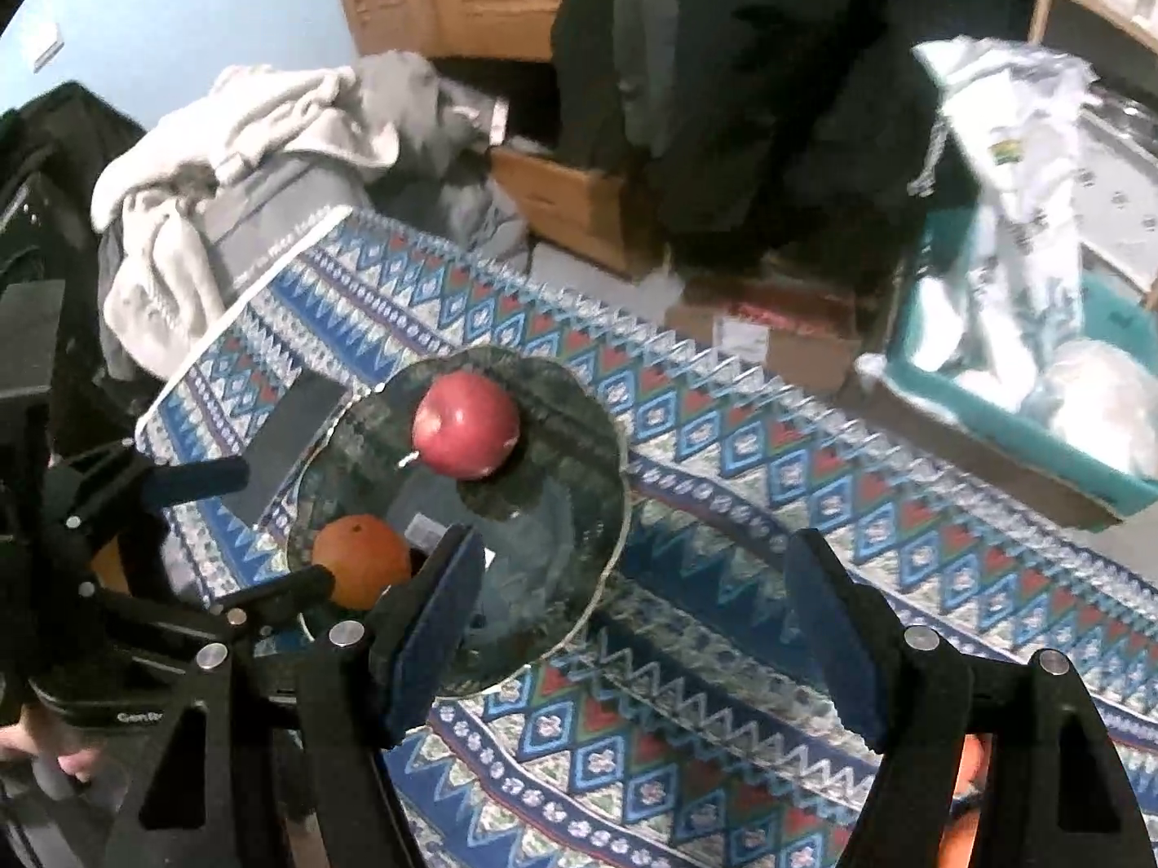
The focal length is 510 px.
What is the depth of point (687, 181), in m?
0.49
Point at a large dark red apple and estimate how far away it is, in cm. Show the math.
Position in the image: (464, 425)
Endpoints: (436, 471), (494, 382)
Span in the image = sqrt((494 - 436)^2 + (471 - 382)^2) = 106 px
Actual span: about 7.1 cm
Depth = focal length * actual span / span in the image = 510 * 7.1 / 106 = 34.2 cm
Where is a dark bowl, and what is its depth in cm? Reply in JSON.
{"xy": [550, 517], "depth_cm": 32.8}
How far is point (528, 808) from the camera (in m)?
0.21
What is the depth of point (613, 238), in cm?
84.9
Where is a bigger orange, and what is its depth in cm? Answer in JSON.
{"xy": [360, 550], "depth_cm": 27.5}
